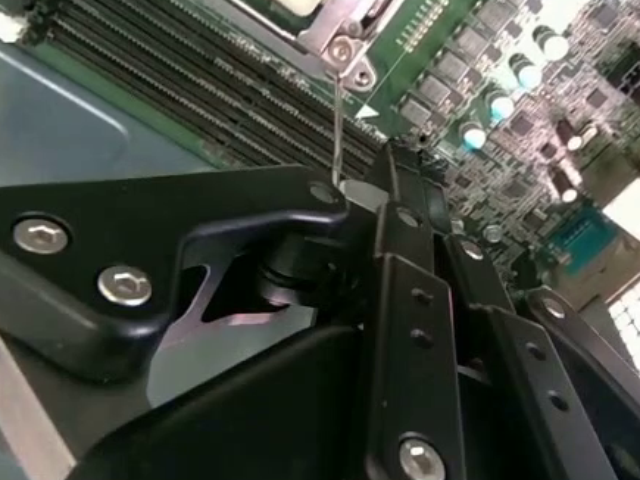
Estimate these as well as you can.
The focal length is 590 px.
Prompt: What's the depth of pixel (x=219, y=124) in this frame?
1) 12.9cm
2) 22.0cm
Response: 2) 22.0cm

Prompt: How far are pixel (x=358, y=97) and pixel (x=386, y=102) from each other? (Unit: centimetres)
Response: 1.0cm

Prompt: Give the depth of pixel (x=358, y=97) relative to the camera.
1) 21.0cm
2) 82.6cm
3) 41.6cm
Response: 1) 21.0cm

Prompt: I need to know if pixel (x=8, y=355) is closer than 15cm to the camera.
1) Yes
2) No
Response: 1) Yes

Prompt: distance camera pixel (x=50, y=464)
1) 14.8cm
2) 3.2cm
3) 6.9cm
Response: 3) 6.9cm

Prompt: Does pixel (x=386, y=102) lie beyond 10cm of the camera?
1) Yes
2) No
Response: 1) Yes

